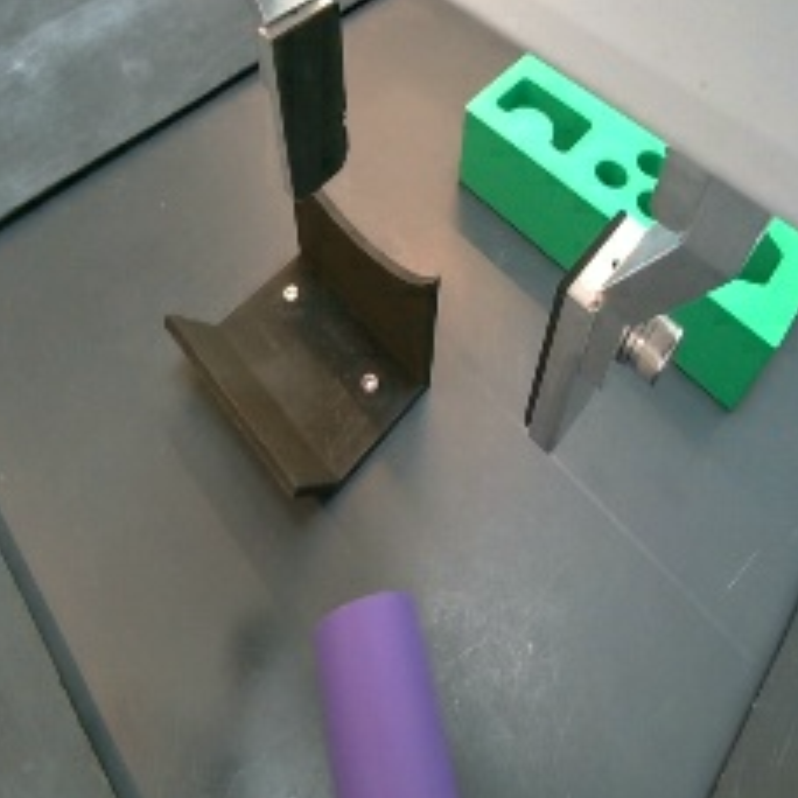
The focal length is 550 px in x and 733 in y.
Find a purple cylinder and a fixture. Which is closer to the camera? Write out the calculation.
Purple cylinder: at (386, 712), depth ~ 22.2 cm
Fixture: at (313, 362), depth ~ 34.1 cm
Comparison: 22.2 < 34.1
Answer: purple cylinder
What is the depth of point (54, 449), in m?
0.320
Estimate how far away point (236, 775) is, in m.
0.249
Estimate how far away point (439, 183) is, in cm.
42.7
